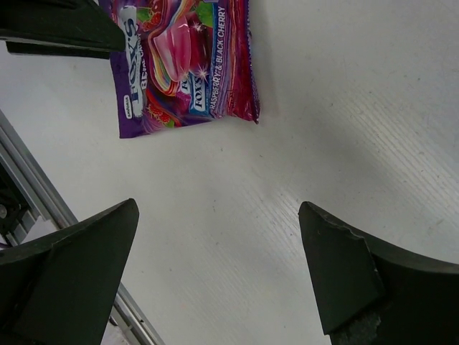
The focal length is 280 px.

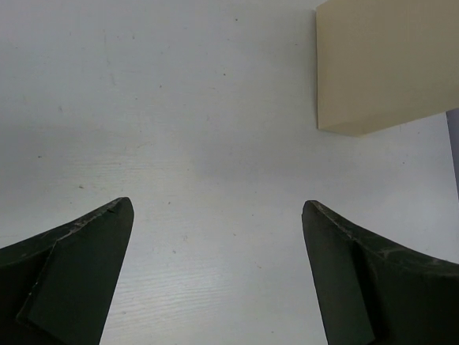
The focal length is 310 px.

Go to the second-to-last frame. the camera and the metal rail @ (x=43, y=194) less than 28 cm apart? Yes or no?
No
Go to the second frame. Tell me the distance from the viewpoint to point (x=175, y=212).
35.9 cm
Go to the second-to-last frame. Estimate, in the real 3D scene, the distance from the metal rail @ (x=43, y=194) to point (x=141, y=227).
16.7 cm
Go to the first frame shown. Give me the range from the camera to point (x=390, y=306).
6.7 cm
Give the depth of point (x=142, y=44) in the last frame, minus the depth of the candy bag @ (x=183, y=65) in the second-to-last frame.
13.7 cm
